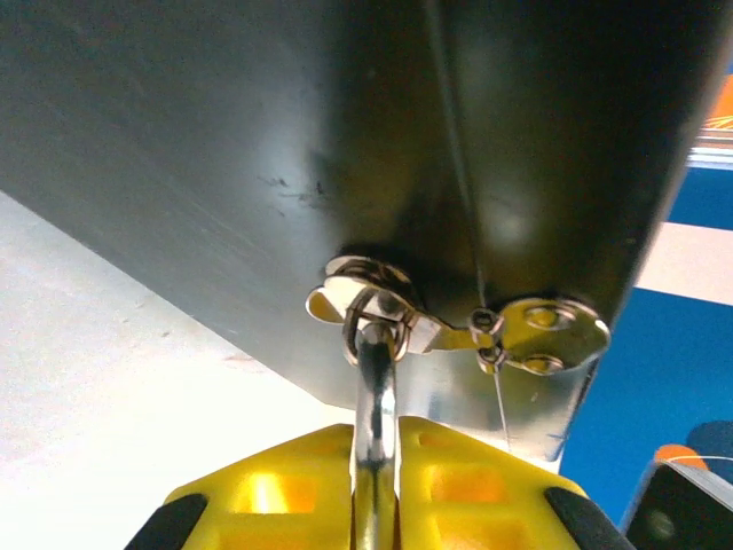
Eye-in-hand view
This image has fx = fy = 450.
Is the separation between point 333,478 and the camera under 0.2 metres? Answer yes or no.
yes

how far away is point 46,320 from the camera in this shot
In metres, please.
0.096 metres

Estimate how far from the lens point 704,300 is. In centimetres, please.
61.0 centimetres

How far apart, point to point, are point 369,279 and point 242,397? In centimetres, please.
10.7 centimetres

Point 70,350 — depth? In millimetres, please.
102 millimetres

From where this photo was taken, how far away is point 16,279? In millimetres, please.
89 millimetres

